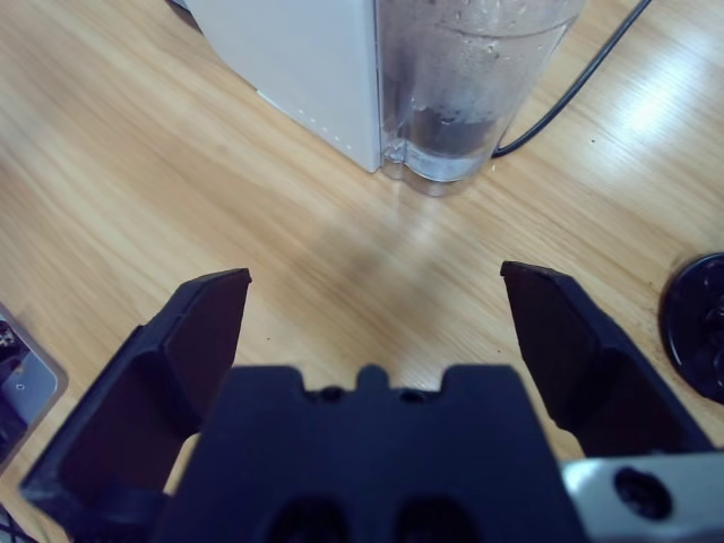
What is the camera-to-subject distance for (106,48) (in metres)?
0.299

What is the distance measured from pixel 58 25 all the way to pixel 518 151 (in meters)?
0.450

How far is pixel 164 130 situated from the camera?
0.283m

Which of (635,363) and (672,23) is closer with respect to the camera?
(635,363)

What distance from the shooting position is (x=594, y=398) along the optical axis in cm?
8.2

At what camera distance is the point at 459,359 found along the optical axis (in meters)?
0.243

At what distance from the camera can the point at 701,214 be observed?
253 mm

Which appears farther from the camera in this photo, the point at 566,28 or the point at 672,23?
the point at 672,23

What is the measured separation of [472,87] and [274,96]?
0.606ft

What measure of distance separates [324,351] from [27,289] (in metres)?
0.248

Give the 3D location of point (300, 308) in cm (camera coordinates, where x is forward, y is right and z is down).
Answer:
(25.4, -5.4, 1.6)

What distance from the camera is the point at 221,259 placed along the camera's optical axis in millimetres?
263

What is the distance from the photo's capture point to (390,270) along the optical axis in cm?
25.6

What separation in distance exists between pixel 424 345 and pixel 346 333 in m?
0.058

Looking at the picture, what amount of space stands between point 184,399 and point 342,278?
0.178 m

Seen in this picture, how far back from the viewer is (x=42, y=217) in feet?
0.900

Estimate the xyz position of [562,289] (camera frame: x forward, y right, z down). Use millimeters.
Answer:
(93, 53, 0)

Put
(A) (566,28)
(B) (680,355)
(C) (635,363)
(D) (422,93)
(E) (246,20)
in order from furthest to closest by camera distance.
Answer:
(B) (680,355) → (E) (246,20) → (D) (422,93) → (A) (566,28) → (C) (635,363)

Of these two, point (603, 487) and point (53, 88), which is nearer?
point (603, 487)

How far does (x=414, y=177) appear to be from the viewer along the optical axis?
246 mm

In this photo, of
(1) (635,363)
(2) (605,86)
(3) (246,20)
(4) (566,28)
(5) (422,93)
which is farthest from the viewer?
(2) (605,86)

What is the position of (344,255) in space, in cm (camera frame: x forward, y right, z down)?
(25.9, -2.1, -2.5)
